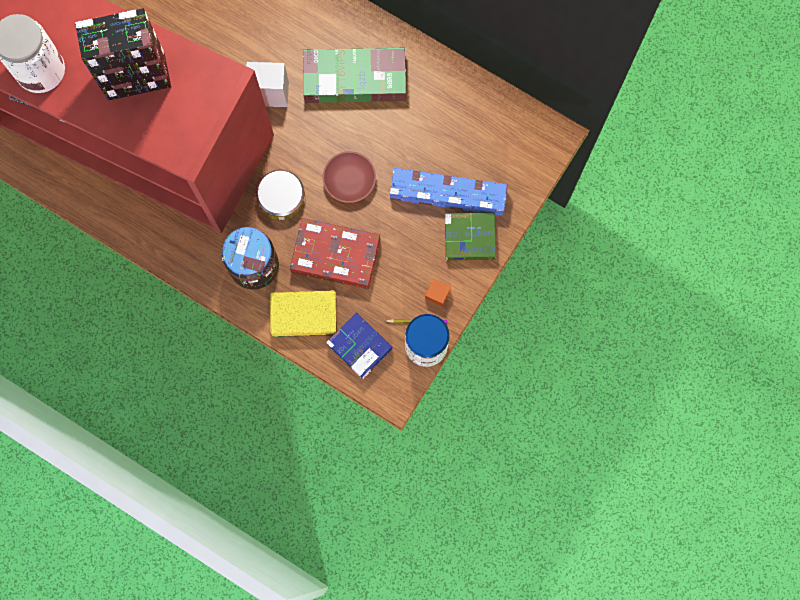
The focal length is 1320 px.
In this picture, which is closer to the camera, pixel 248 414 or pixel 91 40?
pixel 91 40

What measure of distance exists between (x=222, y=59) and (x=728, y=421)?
1.518 meters

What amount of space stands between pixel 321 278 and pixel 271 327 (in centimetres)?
12.7

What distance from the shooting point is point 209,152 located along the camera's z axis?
2.039 m

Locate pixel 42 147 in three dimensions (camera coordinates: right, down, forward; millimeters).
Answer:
(-644, -275, 2376)

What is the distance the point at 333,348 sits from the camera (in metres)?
2.273

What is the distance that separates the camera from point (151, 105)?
2.055 m

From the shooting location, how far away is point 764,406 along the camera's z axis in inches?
117.70

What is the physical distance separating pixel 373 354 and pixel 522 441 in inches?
31.75

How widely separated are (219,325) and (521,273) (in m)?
0.706

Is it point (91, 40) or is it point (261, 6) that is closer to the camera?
point (91, 40)

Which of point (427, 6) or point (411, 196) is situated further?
point (427, 6)

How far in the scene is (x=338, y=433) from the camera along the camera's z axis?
2.980m

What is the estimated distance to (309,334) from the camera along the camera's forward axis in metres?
2.292

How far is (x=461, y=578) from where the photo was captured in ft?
9.568

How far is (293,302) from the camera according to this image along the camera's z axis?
7.502 feet

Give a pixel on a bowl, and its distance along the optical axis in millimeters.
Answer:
(349, 176), 2360 millimeters

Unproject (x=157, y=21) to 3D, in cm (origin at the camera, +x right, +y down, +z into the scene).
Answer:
(-44.5, -51.1, 242.2)
